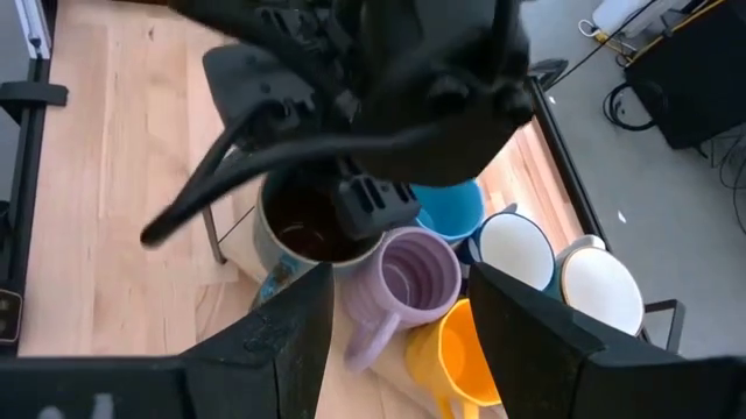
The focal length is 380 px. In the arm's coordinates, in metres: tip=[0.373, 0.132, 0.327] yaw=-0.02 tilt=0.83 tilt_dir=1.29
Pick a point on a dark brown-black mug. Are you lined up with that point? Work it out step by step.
Dark brown-black mug: at (305, 224)
Going straight down, the gripper lands at: (295, 356)
Gap right in the image ≈ -0.012 m, after correcting for the viewing angle (in raw pixels, the point is right of the landing spot)
Gap up in the image ≈ 0.102 m
Image right, in the arm's axes = (cos(yaw), sin(yaw)) = (cos(-0.02), sin(-0.02)) = (1.000, -0.020)
Image up, in the arm's axes = (-sin(yaw), cos(yaw)) = (0.020, 1.000)
Move = gap right × image right + gap up × image up = -0.012 × (1.000, -0.020) + 0.102 × (0.020, 1.000) = (-0.010, 0.102) m
Target = tip + move = (0.373, 0.132) + (-0.010, 0.102) = (0.363, 0.234) m
Distance to move = √((-0.010)² + 0.102²) = 0.102 m
Lined up (within 0.02 m)? 0.102 ≥ 0.02, so no
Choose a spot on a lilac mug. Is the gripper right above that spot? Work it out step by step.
Lilac mug: at (407, 277)
Going straight down, the gripper lands at: (295, 356)
Gap right in the image ≈ 0.101 m
Gap up in the image ≈ 0.074 m
Image right, in the arm's axes = (cos(yaw), sin(yaw)) = (cos(-0.02), sin(-0.02)) = (1.000, -0.020)
Image up, in the arm's axes = (-sin(yaw), cos(yaw)) = (0.020, 1.000)
Move = gap right × image right + gap up × image up = 0.101 × (1.000, -0.020) + 0.074 × (0.020, 1.000) = (0.102, 0.072) m
Target = tip + move = (0.373, 0.132) + (0.102, 0.072) = (0.475, 0.204) m
Distance to move = √(0.102² + 0.072²) = 0.125 m
Lined up (within 0.02 m)? 0.125 ≥ 0.02, so no
